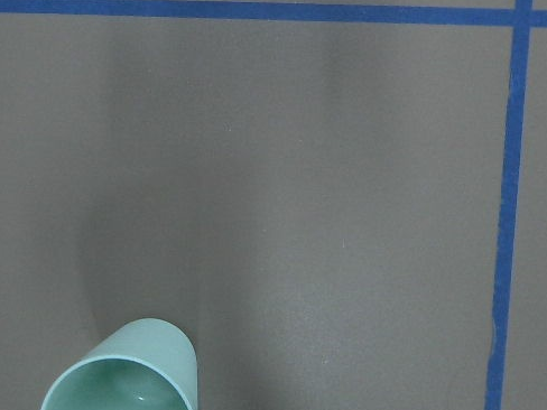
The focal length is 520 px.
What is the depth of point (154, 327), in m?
0.302
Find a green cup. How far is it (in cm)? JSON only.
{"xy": [128, 393], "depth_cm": 31.9}
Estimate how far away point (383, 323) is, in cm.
31.8
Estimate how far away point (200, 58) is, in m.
0.313
